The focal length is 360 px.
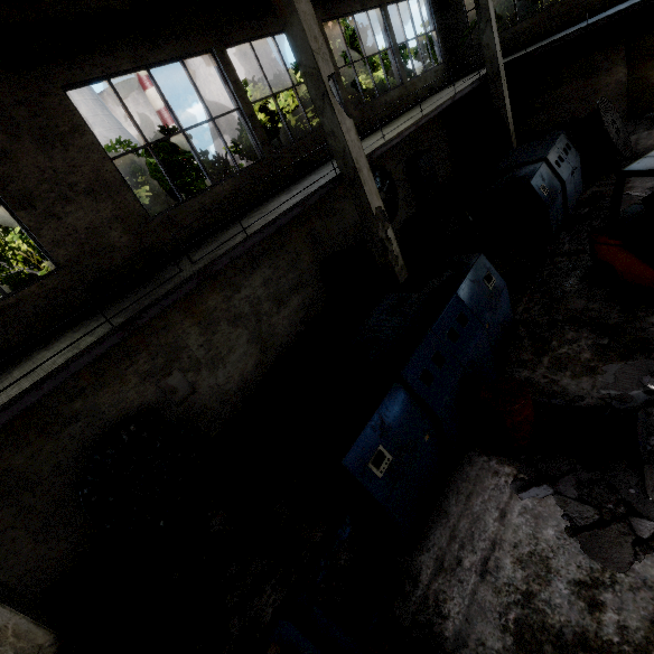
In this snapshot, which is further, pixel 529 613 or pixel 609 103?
pixel 609 103

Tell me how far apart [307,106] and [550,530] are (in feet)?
63.0

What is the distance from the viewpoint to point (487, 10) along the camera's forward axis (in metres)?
12.5

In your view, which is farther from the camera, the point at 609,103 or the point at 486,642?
the point at 609,103

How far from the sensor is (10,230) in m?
13.9

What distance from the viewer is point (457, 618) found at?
4111 mm

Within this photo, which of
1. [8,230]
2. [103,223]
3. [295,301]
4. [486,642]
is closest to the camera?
[486,642]

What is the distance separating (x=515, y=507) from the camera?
4799 mm

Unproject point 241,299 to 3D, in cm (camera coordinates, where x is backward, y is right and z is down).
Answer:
(-933, -224, -72)

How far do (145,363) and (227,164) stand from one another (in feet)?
58.3

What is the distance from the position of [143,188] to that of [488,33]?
564 inches

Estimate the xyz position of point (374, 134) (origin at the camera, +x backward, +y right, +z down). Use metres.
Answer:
(-12.19, 1.61, -6.53)

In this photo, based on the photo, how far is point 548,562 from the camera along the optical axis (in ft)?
13.7

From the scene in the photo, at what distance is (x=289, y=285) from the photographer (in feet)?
34.3

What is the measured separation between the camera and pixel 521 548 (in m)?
4.41

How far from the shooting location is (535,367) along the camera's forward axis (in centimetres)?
655

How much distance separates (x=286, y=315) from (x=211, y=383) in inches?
114

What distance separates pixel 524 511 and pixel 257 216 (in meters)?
7.27

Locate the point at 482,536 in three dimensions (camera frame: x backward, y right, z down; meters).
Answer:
(-4.69, 2.02, 2.74)

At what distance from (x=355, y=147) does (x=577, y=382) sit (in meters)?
6.24

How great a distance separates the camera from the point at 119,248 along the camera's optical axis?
7.27 meters

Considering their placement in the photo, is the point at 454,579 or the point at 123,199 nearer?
the point at 454,579

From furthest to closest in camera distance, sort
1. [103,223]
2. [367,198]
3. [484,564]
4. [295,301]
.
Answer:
[295,301] → [367,198] → [103,223] → [484,564]
